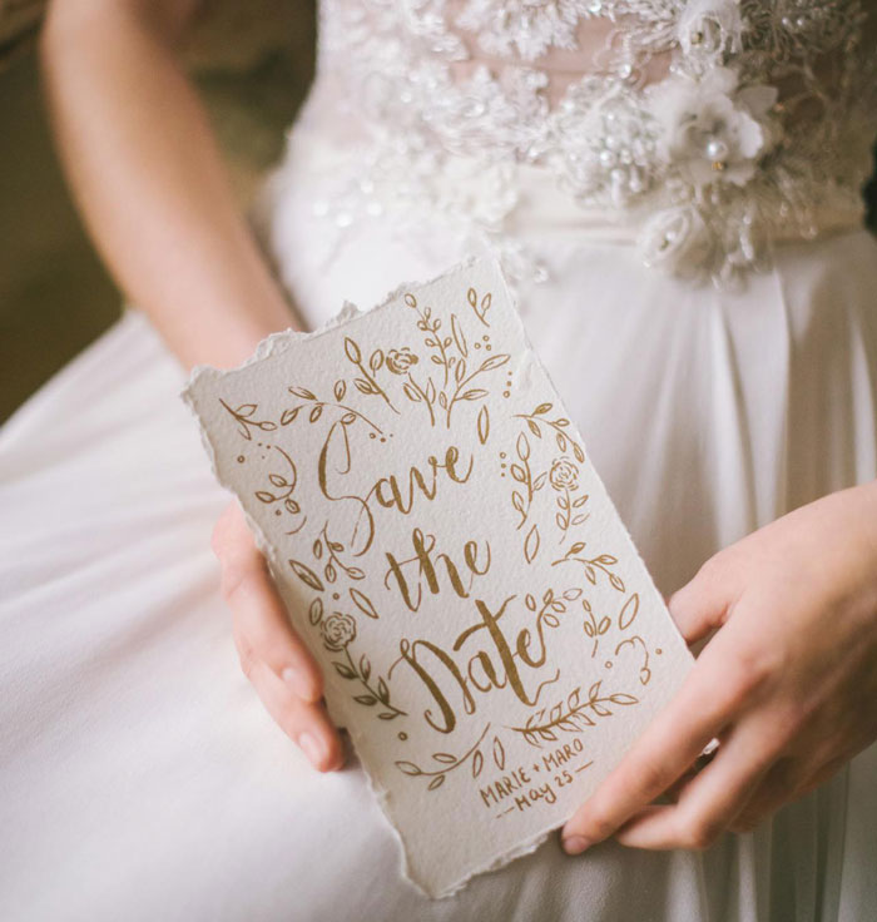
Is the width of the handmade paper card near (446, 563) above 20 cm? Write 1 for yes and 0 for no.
0
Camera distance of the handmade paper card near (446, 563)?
Estimated at 38.9 cm.
